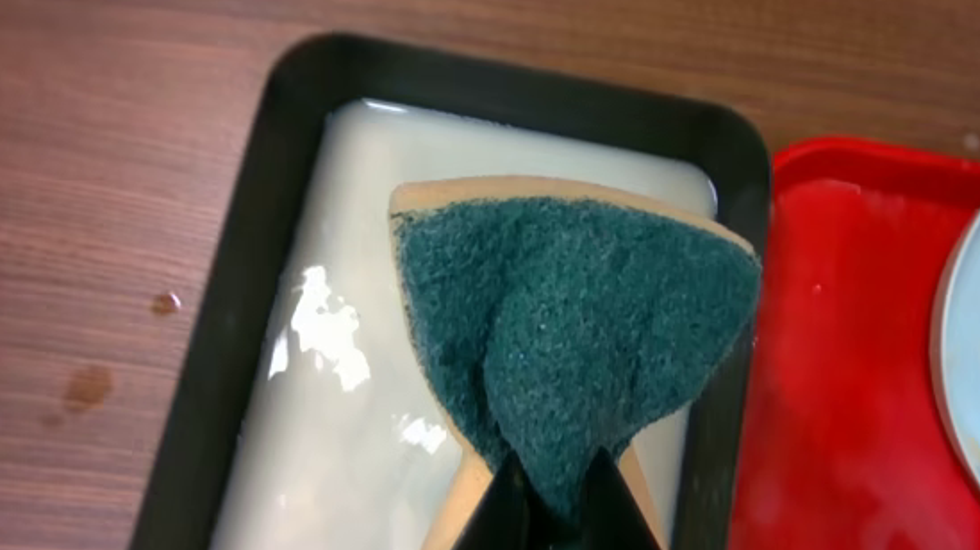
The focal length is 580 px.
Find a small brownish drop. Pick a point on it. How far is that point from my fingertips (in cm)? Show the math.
Where the fingertips would meet: at (555, 479), depth ≈ 9.5 cm
Small brownish drop: at (90, 383), depth ≈ 22.6 cm
Ahead = object depth - fingertip depth = 22.6 - 9.5 = 13.1 cm
Right of the fingertips ≈ -18.5 cm
Down from the fingertips ≈ 0.9 cm
Straight-line distance = √(ahead² + right² + down²) = √(13.1² + (-18.5)² + 0.9²) = 22.7 cm
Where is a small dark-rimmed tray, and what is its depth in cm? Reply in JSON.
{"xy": [340, 68], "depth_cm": 22.8}
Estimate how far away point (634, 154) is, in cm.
25.1
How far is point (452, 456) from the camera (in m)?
0.226
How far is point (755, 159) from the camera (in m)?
0.216
